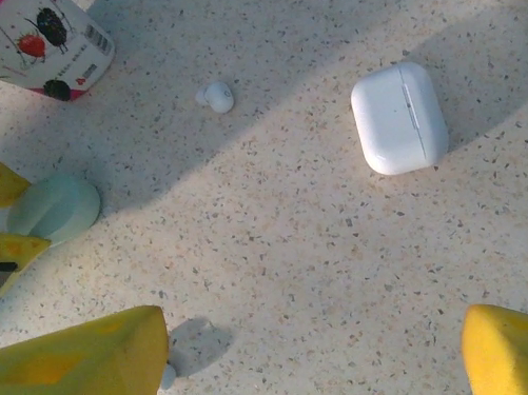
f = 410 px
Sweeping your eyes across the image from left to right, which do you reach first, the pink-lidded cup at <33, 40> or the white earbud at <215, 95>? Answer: The pink-lidded cup.
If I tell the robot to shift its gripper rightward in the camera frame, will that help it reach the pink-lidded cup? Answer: No.
